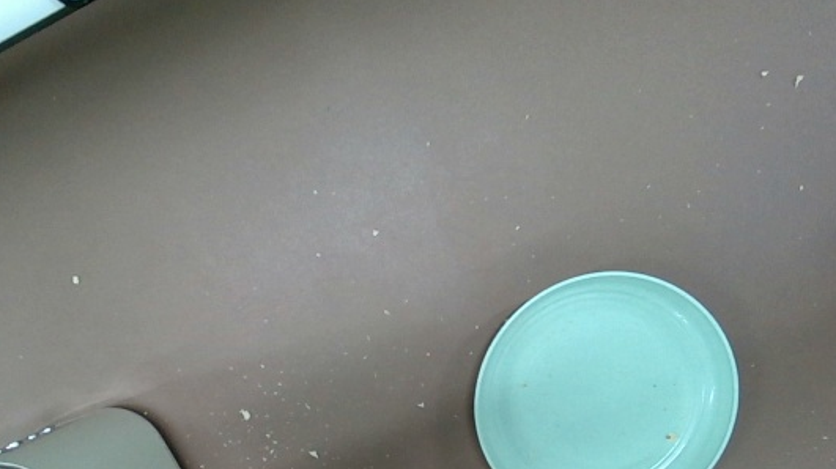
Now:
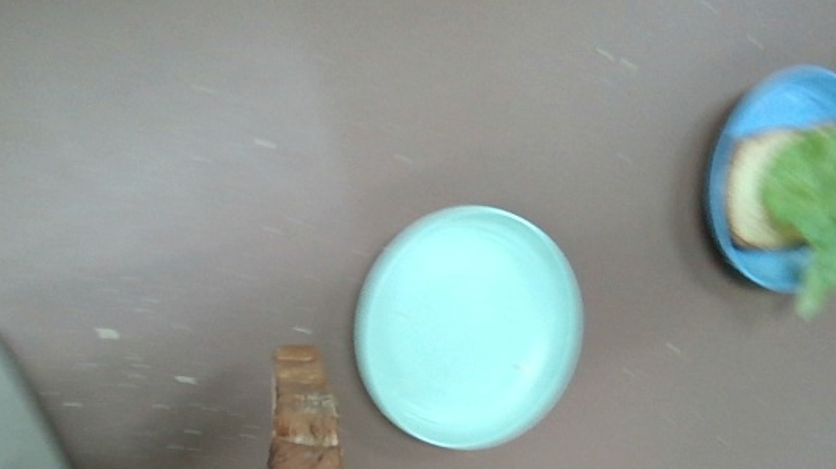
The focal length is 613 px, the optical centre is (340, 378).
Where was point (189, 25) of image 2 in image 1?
[303, 137]
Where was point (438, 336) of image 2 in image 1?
[568, 406]
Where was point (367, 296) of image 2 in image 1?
[486, 371]
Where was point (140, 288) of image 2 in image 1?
[271, 374]
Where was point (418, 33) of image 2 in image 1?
[529, 101]
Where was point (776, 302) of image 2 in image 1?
out of view
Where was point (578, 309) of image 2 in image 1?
[745, 369]
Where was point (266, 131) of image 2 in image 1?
[378, 221]
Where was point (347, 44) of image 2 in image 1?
[453, 126]
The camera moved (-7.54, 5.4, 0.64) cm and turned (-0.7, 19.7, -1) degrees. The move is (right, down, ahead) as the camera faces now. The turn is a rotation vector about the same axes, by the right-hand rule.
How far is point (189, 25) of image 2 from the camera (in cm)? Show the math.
In image 1: (303, 137)
Lens distortion: small
With the camera's turn undone = (303, 137) rotated by (0.7, -19.7, 1) degrees = (82, 105)
Parallax in x = 82 − 189 = -107 px
Pixels from centre = 82 − 340 = -258 px
Depth = (focal length × move right − pixels from centre × move ahead) / parallax = (613 × (-7.54) − (-258) × 0.64) / (-107) = (-4622.02 − (-165.12)) / (-107) = -4456.9 / (-107) = 41.7 cm
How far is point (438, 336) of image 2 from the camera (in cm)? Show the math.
In image 1: (568, 406)
Lens distortion: small
With the camera's turn undone = (568, 406) rotated by (0.7, -19.7, 1) degrees = (347, 399)
Parallax in x = 347 − 438 = -91 px
Pixels from centre = 347 − 340 = 7 px
Depth = (focal length × move right − pixels from centre × move ahead) / parallax = (613 × (-7.54) − 7 × 0.64) / (-91) = (-4622.02 − 4.48) / (-91) = -4626.5 / (-91) = 50.8 cm
